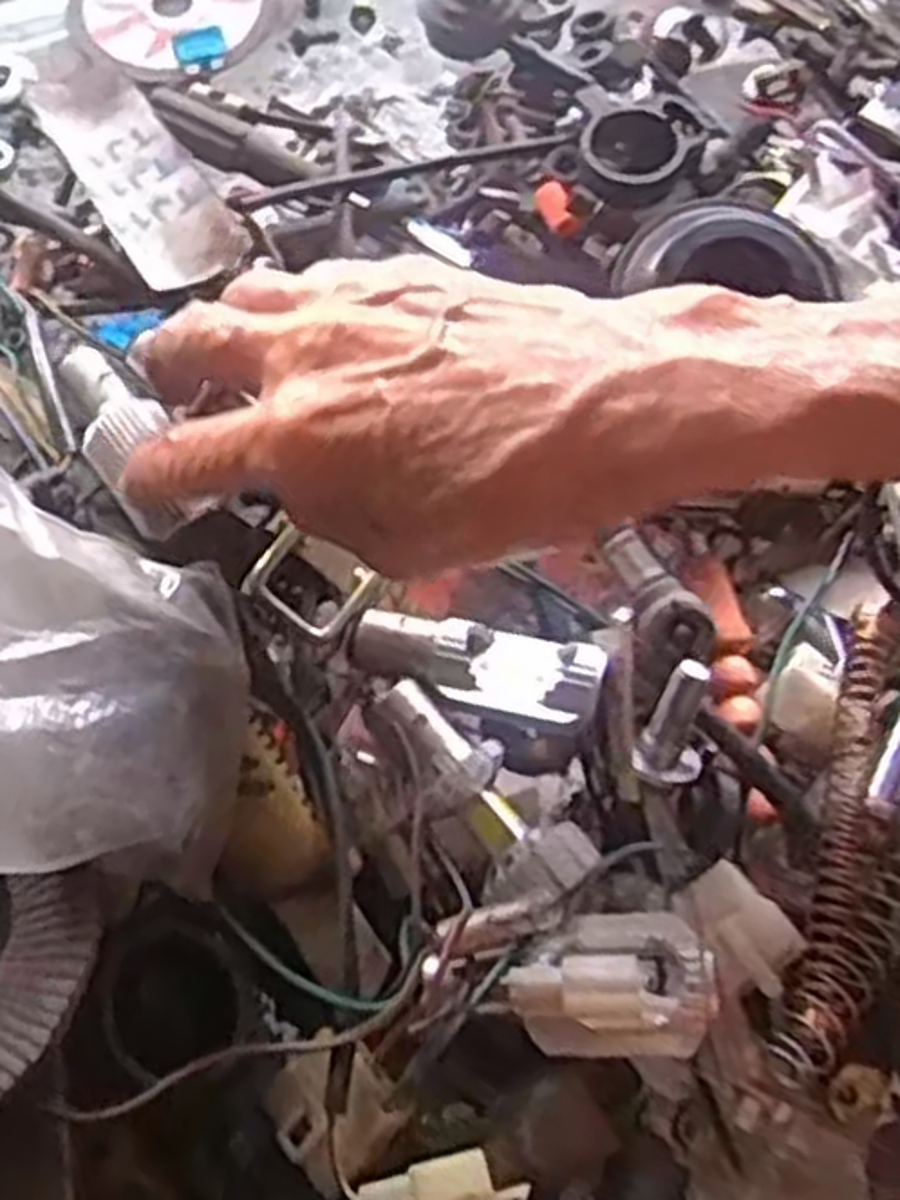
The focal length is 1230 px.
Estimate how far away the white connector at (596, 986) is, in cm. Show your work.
Edge pixels: (500, 982), (718, 982)
True span ≈ 5.4 cm
Span in pixels = 718 - 500 = 218 px
Distance from the camera = focal length × true span / span in pixels = 1230 × 5.4 / 218 = 30.5 cm
